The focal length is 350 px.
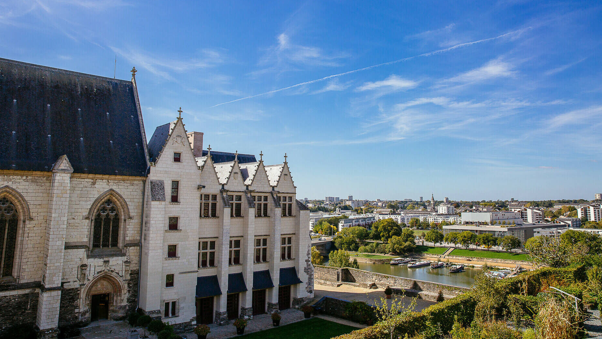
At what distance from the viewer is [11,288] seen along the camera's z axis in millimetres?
20223

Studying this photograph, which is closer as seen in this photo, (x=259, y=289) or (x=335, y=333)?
(x=335, y=333)

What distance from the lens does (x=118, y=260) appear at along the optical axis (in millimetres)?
23273

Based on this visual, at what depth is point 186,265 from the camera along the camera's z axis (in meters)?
24.5

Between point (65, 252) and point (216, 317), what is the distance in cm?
1074

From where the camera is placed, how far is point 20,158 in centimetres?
2094

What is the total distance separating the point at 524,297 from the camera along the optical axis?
2262cm

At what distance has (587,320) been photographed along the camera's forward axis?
21741mm

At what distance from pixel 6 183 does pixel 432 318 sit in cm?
2521

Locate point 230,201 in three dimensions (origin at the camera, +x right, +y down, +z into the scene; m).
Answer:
(-5.55, 2.56, 27.75)

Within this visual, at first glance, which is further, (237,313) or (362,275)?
(362,275)

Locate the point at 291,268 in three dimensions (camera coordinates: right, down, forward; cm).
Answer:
(-79, 856, 3057)

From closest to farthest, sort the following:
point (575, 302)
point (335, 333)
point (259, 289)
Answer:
point (575, 302) < point (335, 333) < point (259, 289)

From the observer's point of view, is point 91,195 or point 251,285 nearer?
point 91,195

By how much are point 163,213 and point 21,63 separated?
543 inches

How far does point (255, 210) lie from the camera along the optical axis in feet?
95.9

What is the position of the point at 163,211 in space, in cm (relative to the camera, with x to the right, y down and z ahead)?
(-916, 278, 2363)

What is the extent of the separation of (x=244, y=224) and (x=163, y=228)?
6.50 m

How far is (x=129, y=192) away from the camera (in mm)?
24149

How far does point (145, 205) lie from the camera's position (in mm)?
24118

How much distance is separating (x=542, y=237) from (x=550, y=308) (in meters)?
43.4

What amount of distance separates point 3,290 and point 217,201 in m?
13.2

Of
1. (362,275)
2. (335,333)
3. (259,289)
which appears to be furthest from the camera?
(362,275)
